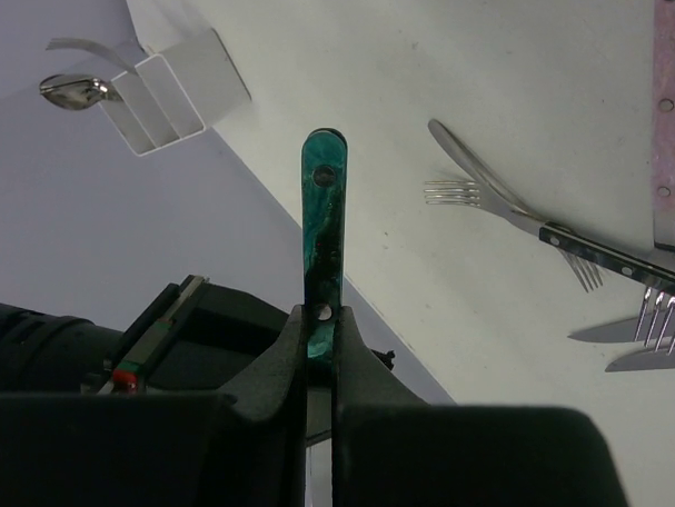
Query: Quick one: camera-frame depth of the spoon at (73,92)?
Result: 529 millimetres
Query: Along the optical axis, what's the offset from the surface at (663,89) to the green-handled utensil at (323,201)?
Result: -72 millimetres
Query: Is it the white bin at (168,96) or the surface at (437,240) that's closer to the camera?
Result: the surface at (437,240)
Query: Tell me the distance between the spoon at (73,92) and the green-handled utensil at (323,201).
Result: 545 millimetres
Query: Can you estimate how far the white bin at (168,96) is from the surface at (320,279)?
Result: 486 millimetres
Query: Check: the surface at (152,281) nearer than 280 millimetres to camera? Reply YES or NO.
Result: NO
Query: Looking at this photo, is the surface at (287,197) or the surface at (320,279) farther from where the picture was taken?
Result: the surface at (287,197)
